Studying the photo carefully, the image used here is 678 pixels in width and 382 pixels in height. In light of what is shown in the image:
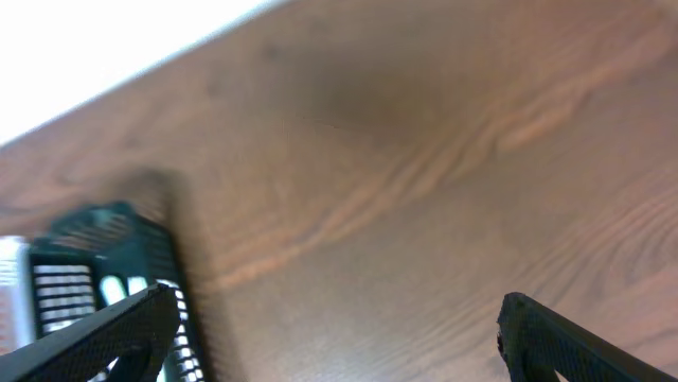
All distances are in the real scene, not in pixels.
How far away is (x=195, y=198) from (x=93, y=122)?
20.8cm

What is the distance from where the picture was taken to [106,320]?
73 millimetres

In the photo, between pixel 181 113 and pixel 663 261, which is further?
pixel 181 113

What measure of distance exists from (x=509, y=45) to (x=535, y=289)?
29.2 centimetres

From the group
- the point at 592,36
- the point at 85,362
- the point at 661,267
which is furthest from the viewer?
the point at 592,36

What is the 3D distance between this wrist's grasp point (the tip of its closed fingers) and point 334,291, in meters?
0.297

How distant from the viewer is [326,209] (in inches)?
15.99

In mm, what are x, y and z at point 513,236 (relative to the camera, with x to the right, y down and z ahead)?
(191, 50, 369)

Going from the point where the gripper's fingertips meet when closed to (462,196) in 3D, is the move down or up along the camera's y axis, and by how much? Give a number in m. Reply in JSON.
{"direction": "up", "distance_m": 0.027}

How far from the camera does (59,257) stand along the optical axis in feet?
1.242

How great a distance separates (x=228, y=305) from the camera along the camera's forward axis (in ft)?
1.295

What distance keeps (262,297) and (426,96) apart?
1.018 feet

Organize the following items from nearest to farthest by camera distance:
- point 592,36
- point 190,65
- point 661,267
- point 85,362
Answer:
point 85,362 < point 661,267 < point 592,36 < point 190,65

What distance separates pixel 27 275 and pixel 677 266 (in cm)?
65.2

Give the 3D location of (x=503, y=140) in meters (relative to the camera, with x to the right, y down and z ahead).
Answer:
(0.194, -0.057, 0.396)

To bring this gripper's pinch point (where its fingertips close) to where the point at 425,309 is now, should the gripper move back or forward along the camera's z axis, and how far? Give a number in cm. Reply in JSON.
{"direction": "forward", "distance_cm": 26.9}

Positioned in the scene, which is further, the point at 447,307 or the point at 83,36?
the point at 83,36

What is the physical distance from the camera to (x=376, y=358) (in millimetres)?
358

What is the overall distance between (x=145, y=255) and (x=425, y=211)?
0.298 m

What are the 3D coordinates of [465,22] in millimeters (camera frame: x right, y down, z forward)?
(168, -215, 441)

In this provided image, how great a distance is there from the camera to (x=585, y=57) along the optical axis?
0.406 meters

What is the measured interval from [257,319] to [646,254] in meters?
0.414

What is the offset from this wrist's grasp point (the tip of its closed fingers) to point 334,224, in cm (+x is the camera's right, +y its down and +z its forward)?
(-0.2, 0.6, 30.6)

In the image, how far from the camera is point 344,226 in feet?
1.307

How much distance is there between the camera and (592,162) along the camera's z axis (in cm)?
37.5

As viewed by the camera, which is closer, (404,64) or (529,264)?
(529,264)

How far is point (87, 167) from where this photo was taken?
47.1cm
